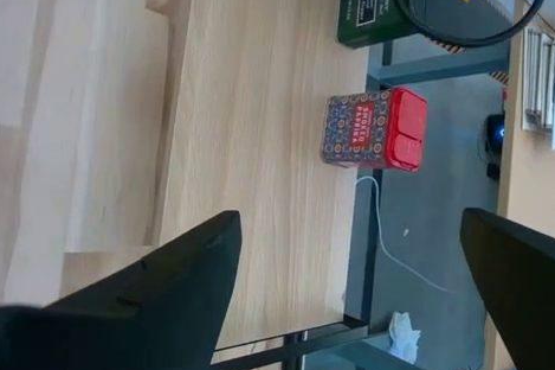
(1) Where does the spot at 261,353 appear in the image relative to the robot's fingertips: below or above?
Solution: In the image, the spot at 261,353 is below the robot's fingertips.
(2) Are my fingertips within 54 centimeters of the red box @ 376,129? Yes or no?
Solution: yes
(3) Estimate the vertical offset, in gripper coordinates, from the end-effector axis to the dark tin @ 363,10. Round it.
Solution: The up/down offset of the dark tin @ 363,10 from the tool axis, in the gripper's own frame, is 0.06 meters up.
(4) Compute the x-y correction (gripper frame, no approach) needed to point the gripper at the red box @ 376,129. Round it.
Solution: The sideways and vertical offset from the gripper's axis to the red box @ 376,129 is 0.04 meters right and 0.03 meters down.
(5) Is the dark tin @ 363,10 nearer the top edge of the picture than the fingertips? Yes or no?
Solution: Yes.
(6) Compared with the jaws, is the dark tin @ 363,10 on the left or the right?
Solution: With respect to the fingers, the dark tin @ 363,10 is located on the right.
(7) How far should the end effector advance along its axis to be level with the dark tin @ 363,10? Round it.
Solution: Along the gripper's pointing direction, the dark tin @ 363,10 lies ahead of the fingertips by 0.28 meters.
